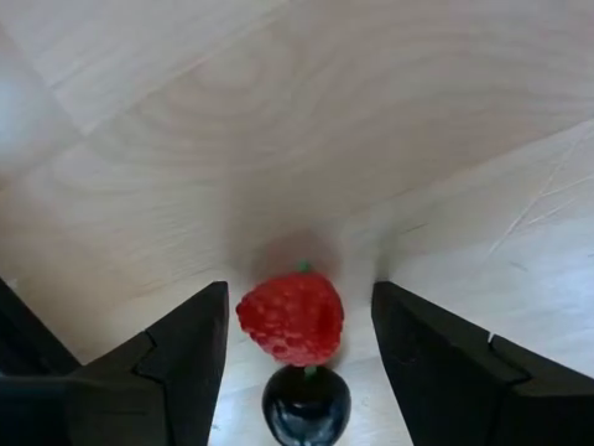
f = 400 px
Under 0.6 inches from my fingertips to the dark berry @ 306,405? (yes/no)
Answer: no
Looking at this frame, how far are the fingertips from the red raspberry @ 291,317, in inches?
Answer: 0.4
